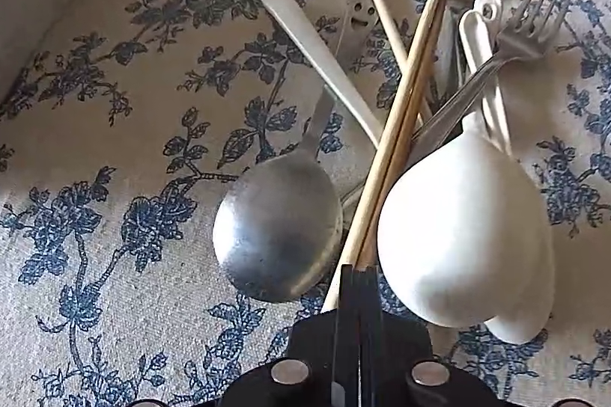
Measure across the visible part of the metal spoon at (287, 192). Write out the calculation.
Physical span ≈ 3.9 cm
Endpoints: (259, 165), (339, 243)
Span in pixels = √((339 - 259)² + (243 - 165)²) = 112 px
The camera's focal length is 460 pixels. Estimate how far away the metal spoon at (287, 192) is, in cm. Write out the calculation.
Distance from the camera = focal length × physical span / span in pixels = 460 × 3.9 / 112 = 16.0 cm
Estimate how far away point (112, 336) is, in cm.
13.2
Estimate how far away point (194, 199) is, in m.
0.162
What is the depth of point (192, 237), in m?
0.155
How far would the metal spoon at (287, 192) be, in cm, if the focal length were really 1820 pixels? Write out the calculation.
Distance from the camera = focal length × physical span / span in pixels = 1820 × 3.9 / 112 = 63.4 cm
